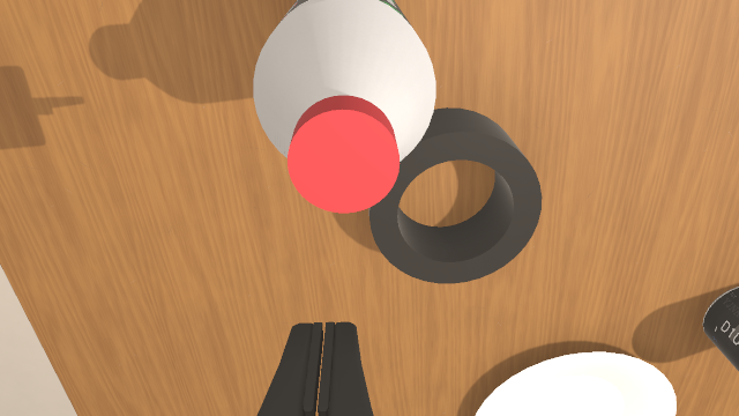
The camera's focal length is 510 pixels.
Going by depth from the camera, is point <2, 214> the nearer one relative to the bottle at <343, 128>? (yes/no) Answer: No.
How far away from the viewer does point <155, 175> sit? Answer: 36.4 cm.
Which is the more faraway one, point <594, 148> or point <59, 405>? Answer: Point <59, 405>.
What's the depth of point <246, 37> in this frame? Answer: 32.1 cm.
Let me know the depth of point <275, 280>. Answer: 41.1 cm.
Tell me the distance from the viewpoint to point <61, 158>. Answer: 35.5 cm.
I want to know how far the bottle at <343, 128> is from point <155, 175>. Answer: 27.4 cm.
